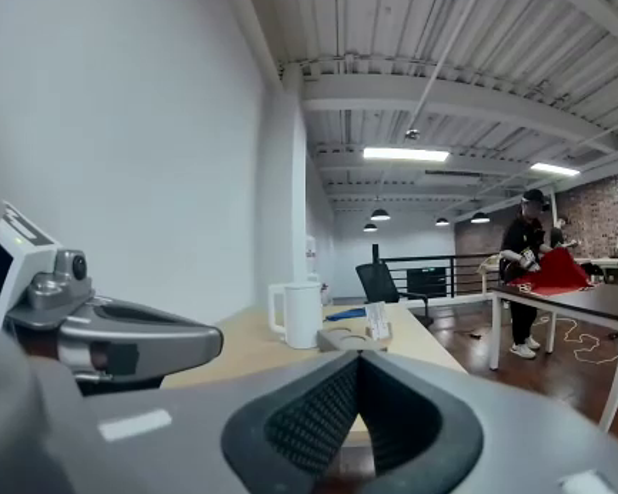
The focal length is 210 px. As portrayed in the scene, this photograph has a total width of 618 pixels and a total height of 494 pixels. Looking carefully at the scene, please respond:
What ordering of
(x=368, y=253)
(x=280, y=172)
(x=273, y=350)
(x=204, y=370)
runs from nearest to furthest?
1. (x=204, y=370)
2. (x=273, y=350)
3. (x=280, y=172)
4. (x=368, y=253)

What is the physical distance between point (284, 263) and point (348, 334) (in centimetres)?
107.5

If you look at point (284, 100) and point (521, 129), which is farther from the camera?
point (521, 129)

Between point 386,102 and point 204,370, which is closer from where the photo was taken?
point 204,370

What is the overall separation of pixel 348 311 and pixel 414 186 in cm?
425.8

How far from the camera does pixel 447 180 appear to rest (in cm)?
383.8

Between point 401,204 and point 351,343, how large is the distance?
4.75 metres

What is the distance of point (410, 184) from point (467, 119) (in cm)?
218.1

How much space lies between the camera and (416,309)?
349.3cm

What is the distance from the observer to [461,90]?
5.356ft

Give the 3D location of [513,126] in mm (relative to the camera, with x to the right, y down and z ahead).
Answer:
(2963, -1899, 2040)

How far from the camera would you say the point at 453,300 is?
341.2cm

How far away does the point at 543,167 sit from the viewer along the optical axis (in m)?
2.01

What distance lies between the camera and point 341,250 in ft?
16.22

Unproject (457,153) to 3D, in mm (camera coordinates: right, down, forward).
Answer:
(2754, -1843, 3257)

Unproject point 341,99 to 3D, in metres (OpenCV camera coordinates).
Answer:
(0.260, -1.456, 1.857)

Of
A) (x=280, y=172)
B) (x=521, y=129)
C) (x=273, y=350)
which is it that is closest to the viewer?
(x=273, y=350)

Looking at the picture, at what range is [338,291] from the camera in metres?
4.89

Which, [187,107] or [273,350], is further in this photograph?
[187,107]

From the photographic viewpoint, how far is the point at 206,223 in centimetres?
106.4

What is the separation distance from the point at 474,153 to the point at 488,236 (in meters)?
2.08

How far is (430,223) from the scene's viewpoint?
14.726 ft

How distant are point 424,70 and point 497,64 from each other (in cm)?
79.4
